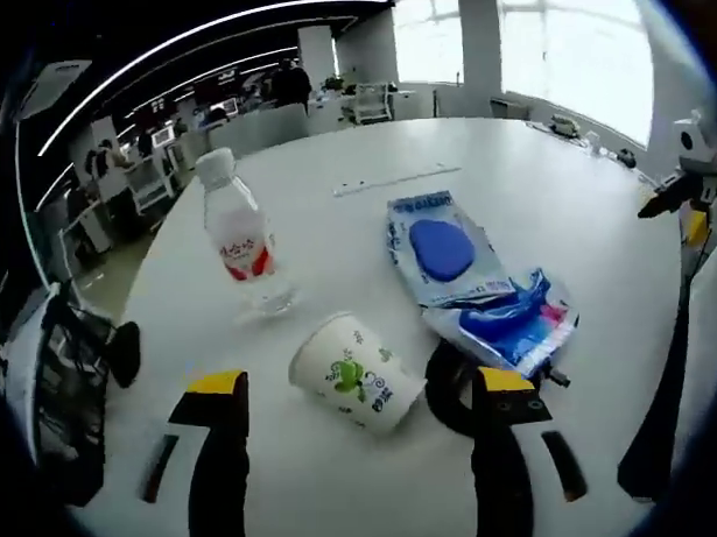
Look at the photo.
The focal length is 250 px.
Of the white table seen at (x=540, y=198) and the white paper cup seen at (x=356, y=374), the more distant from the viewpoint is the white table.
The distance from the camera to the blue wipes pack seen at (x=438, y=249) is 28.3 centimetres.
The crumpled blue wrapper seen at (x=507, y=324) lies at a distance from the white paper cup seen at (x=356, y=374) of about 12.0 centimetres.
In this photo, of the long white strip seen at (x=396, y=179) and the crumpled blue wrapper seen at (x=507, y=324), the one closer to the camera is the crumpled blue wrapper.
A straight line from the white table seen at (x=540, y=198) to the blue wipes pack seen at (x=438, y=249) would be 30.6 centimetres long.
